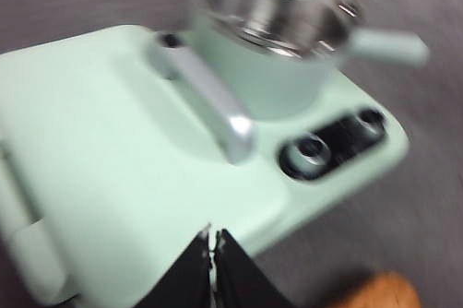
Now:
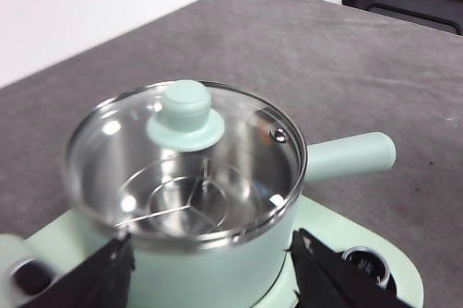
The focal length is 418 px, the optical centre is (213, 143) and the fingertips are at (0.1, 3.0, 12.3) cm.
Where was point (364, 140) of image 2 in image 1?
[404, 37]
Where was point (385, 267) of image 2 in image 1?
[382, 126]
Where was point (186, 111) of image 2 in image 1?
out of view
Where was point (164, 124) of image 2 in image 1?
out of view
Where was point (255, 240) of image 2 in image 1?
[306, 63]
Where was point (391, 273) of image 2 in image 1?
[386, 131]
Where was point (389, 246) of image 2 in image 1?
[391, 117]
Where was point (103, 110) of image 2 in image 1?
out of view
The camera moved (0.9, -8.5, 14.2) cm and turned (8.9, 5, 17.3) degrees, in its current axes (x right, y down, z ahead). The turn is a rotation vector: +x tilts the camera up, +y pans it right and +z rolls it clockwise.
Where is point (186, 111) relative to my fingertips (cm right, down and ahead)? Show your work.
Same point in image 1: out of view, so can't triangulate
Depth: about 24.9 cm
Right of the camera = (x - centre x) * depth / focal length = (186 - 213) * 24.9 / 418 = -1.6 cm
Down from the camera = (y - centre y) * depth / focal length = (111 - 143) * 24.9 / 418 = -1.9 cm
Offset = (right, down, depth) - fingertips = (-1.6, -1.9, 24.9) - (0.1, 3.0, 12.3) = (-1.7, -4.9, 12.6) cm
Between the fingers? no
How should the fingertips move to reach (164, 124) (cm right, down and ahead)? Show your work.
Same point in image 1: out of view, so can't triangulate
Depth: about 25.7 cm
Right of the camera = (x - centre x) * depth / focal length = (164 - 213) * 25.7 / 418 = -3.0 cm
Down from the camera = (y - centre y) * depth / focal length = (124 - 143) * 25.7 / 418 = -1.2 cm
Offset = (right, down, depth) - fingertips = (-3.0, -1.2, 25.7) - (0.1, 3.0, 12.3) = (-3.1, -4.2, 13.4) cm
Between the fingers? no
